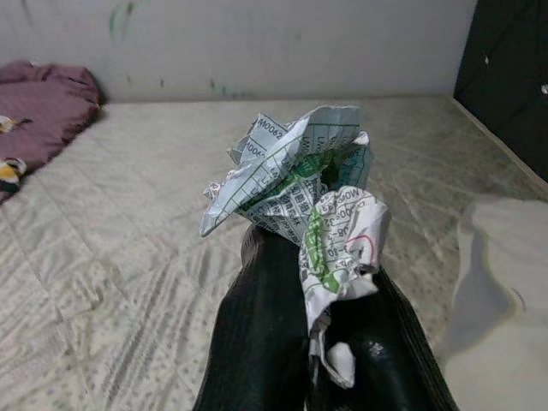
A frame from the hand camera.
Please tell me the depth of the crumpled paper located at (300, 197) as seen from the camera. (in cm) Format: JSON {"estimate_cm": 8.0}
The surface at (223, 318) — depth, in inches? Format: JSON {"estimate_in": 2.5}
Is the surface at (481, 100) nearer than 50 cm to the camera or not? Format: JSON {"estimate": false}
